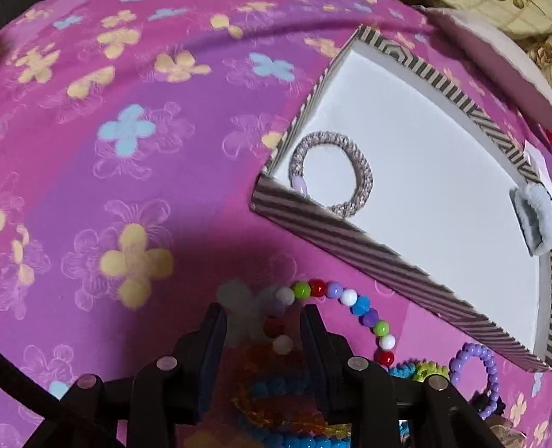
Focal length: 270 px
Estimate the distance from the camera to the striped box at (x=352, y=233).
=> Approx. 118 mm
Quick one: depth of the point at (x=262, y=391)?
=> Approx. 109 mm
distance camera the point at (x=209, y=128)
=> Approx. 162 mm
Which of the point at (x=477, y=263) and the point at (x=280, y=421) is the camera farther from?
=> The point at (x=477, y=263)
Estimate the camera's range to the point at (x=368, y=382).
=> Approx. 65 mm
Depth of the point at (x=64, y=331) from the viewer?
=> Approx. 100 mm
